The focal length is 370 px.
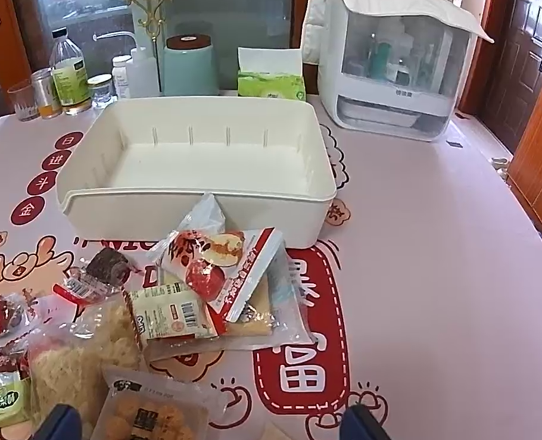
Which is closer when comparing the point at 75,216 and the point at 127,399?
the point at 127,399

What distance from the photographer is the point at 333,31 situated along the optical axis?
0.585 metres

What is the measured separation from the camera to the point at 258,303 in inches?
13.14

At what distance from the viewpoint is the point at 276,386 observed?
302 millimetres

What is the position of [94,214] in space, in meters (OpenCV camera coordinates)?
(-0.194, -0.013, 0.374)

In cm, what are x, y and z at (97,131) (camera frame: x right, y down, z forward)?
(-24.0, -14.0, 47.7)

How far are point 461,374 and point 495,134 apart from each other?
10.110 feet

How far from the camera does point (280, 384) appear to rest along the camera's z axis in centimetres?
30.4

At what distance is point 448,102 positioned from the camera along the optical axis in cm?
61.8

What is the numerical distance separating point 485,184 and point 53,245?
726 mm

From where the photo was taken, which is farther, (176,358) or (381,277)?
(381,277)

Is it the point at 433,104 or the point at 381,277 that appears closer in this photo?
the point at 381,277

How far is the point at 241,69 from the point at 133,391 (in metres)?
0.620

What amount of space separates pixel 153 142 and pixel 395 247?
1.318ft

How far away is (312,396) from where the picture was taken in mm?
297

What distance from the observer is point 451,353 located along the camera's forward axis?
34.6 cm

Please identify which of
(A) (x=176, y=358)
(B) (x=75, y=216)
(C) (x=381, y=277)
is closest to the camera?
(A) (x=176, y=358)

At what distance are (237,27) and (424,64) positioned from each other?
1.262ft

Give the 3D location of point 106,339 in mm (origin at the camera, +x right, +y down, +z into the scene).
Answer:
(-143, 101, 282)

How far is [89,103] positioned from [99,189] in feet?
1.521

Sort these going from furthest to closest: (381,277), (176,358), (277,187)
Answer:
(277,187) → (381,277) → (176,358)

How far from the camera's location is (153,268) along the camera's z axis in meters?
0.388

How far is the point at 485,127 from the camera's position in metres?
2.748
